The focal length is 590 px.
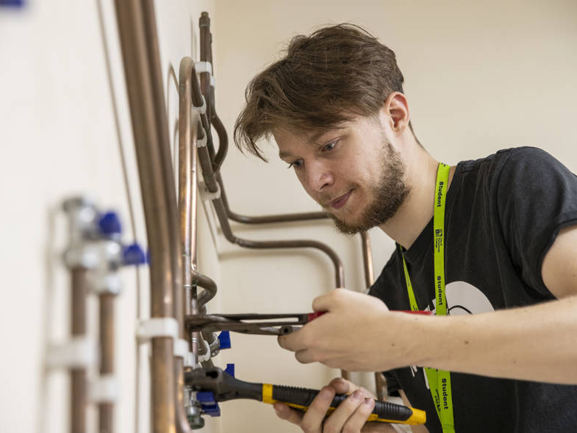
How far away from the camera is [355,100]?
3.56ft

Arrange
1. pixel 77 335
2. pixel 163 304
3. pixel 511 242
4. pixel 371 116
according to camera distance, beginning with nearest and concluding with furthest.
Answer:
pixel 77 335 → pixel 163 304 → pixel 511 242 → pixel 371 116

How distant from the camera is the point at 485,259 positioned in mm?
996

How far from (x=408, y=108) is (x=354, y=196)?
0.77 feet

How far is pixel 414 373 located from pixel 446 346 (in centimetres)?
50

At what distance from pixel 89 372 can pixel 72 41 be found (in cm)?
30

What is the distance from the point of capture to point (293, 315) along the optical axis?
777 mm

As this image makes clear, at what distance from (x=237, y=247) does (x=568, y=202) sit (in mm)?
922

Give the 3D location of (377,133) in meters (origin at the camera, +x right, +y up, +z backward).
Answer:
(0.17, 0.16, -1.10)

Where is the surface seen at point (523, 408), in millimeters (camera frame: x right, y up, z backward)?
(370, -302, -924)

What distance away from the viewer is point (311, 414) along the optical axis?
0.83 m

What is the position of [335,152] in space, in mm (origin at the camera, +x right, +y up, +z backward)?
(85, 115, -1059)

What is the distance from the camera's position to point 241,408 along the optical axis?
1442mm

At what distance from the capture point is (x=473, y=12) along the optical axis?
1746 millimetres

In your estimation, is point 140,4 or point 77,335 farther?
point 140,4

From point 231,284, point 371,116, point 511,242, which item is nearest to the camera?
point 511,242

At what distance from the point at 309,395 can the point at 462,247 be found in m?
0.42

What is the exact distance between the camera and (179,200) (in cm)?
92

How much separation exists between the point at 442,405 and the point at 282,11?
4.01 feet

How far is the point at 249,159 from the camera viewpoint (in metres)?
1.63

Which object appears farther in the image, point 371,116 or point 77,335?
point 371,116

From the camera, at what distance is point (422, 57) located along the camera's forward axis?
5.60 ft

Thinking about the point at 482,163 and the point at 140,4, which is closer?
the point at 140,4
